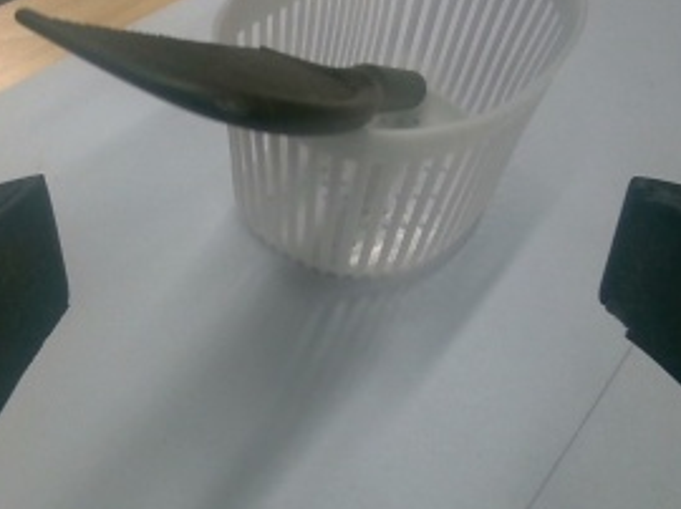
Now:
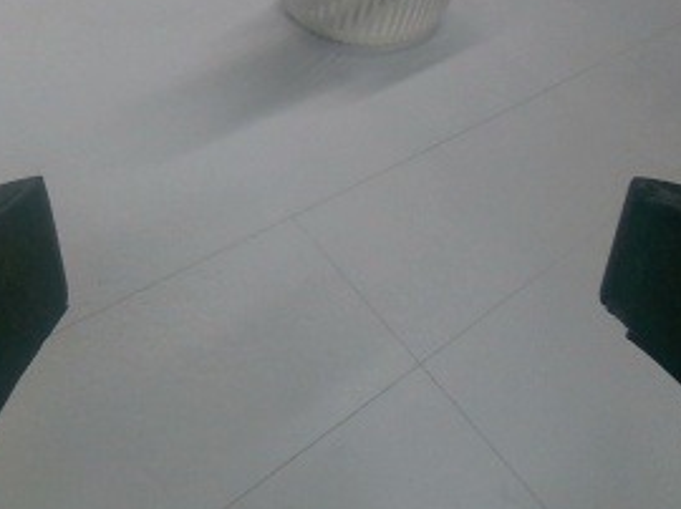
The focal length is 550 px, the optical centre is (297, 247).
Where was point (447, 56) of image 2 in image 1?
[511, 252]
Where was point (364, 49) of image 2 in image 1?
[387, 274]
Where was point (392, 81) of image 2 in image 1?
[445, 336]
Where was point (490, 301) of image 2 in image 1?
out of view
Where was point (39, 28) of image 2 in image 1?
out of view
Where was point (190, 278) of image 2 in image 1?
out of view
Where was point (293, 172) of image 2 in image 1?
out of view
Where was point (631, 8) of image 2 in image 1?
out of view
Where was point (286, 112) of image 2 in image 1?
[295, 467]
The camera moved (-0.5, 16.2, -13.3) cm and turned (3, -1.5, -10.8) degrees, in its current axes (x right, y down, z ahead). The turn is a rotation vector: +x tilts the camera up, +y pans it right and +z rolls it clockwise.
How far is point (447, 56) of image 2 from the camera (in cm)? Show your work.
In image 1: (511, 252)
Lens distortion: small
Corrected for the turn = (511, 252) rotated by (-3, 1.5, 10.8) degrees = (521, 323)
Parallax in y = 323 − 56 = 267 px
Pixels from centre = 323 − 247 = 76 px
Depth = (focal length × move down − pixels from centre × move ahead) ÷ parallax = (550 × 16.2 − 76 × (-13.3)) ÷ 267 = (8910 − (-1010.8)) ÷ 267 = 9920.8 ÷ 267 = 37.2 cm
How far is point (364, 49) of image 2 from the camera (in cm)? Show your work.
In image 1: (387, 274)
Lens distortion: small
Corrected for the turn = (387, 274) rotated by (-3, 1.5, 10.8) degrees = (393, 321)
Parallax in y = 321 − 49 = 272 px
Pixels from centre = 321 − 247 = 74 px
Depth = (focal length × move down − pixels from centre × move ahead) ÷ parallax = (550 × 16.2 − 74 × (-13.3)) ÷ 272 = (8910 − (-984.2)) ÷ 272 = 9894.2 ÷ 272 = 36.4 cm
